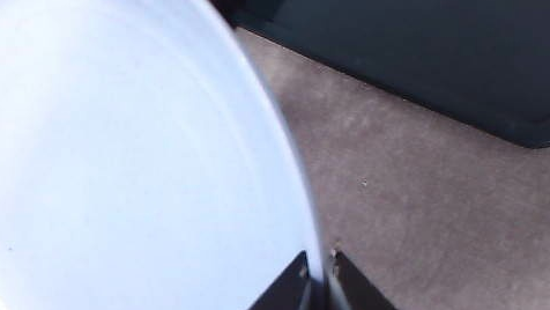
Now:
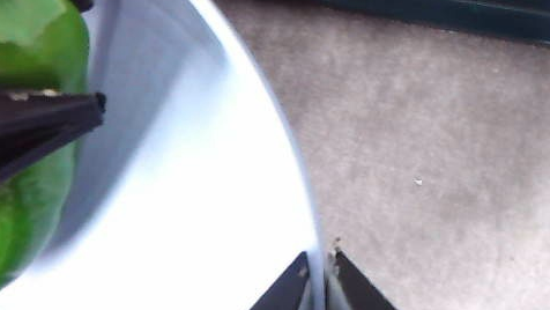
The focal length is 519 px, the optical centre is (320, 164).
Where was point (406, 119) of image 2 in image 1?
[365, 144]
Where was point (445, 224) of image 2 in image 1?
[376, 213]
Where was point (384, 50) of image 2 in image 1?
[361, 100]
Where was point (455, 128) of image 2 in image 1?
[395, 155]
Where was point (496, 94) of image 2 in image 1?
[423, 139]
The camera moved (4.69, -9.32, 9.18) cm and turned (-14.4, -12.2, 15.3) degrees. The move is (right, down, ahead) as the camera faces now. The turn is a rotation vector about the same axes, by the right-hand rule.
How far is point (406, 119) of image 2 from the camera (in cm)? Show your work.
In image 1: (365, 144)
Lens distortion: small
With the camera's turn undone = (365, 144) rotated by (14.4, 12.2, -15.3) degrees = (458, -22)
Parallax in y = -22 − 119 = -141 px
Pixels from centre = -22 − 164 = -186 px
Depth = (focal length × move down − pixels from centre × move ahead) ÷ parallax = (519 × (-9.32) − (-186) × 9.18) ÷ (-141) = (-4837.08 − (-1707.48)) ÷ (-141) = -3129.6 ÷ (-141) = 22.2 cm
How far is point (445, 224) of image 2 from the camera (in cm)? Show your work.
In image 1: (376, 213)
Lens distortion: small
With the camera's turn undone = (376, 213) rotated by (14.4, 12.2, -15.3) degrees = (487, 49)
Parallax in y = 49 − 224 = -175 px
Pixels from centre = 49 − 164 = -115 px
Depth = (focal length × move down − pixels from centre × move ahead) ÷ parallax = (519 × (-9.32) − (-115) × 9.18) ÷ (-175) = (-4837.08 − (-1055.7)) ÷ (-175) = -3781.38 ÷ (-175) = 21.6 cm
